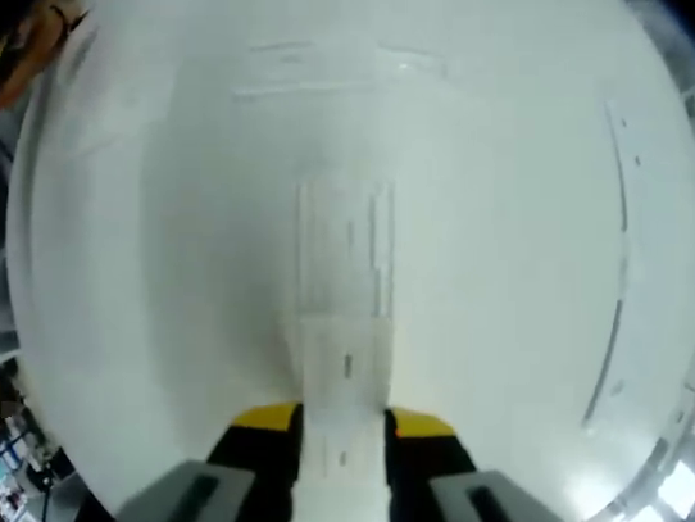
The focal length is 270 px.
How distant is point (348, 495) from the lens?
12.3 centimetres

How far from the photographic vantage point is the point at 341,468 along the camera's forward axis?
0.384ft

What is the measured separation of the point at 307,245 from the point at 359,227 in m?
0.022

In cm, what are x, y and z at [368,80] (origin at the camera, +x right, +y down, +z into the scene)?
(1.0, -8.2, 10.1)

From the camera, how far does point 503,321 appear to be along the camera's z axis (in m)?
0.116

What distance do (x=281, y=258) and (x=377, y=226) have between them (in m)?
0.041

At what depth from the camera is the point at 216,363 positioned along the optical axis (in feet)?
0.364

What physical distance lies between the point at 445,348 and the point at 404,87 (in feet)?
0.399

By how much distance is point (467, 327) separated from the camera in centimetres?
11.5

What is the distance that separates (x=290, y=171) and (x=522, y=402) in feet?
0.591

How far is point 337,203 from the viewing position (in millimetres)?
106

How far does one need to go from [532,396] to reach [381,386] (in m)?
0.105

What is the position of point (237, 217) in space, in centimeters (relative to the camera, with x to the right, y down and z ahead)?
(-4.5, -1.9, 10.5)

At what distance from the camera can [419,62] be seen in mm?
101

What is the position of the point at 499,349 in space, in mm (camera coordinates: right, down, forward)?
(79, 44, 117)

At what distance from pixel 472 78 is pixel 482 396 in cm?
16.7

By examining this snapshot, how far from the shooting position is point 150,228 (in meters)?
0.103

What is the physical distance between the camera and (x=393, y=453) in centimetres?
7.5
